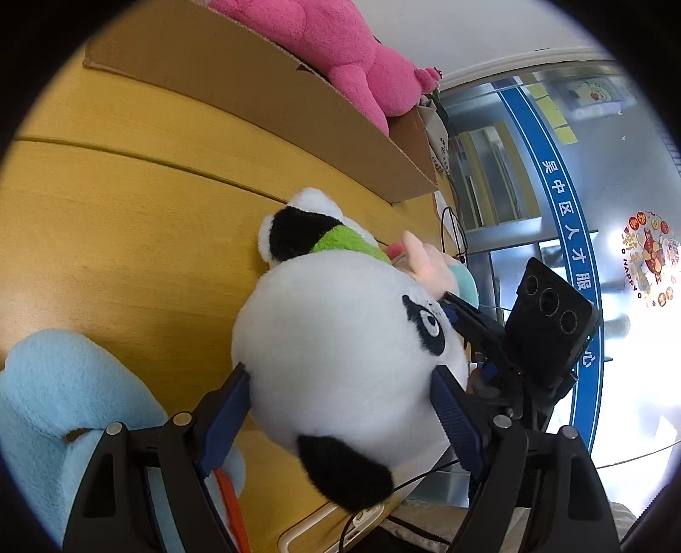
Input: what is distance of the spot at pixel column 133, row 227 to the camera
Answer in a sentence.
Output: In this image, the depth of the spot at pixel column 133, row 227 is roughly 0.118 metres.
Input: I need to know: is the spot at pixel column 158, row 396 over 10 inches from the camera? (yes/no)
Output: no
